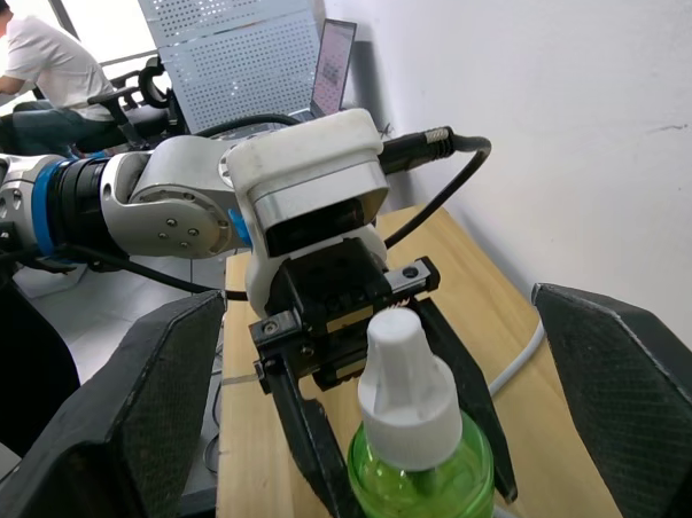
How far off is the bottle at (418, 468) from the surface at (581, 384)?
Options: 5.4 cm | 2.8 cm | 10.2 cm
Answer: 5.4 cm
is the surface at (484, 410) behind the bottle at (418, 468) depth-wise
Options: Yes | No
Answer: Yes
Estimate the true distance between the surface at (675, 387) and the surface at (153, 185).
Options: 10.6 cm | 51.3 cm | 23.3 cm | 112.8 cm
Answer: 23.3 cm
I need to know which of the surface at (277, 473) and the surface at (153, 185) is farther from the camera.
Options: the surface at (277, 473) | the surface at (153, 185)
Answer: the surface at (277, 473)
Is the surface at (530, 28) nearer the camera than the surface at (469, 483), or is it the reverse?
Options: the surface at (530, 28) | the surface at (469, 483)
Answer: the surface at (469, 483)
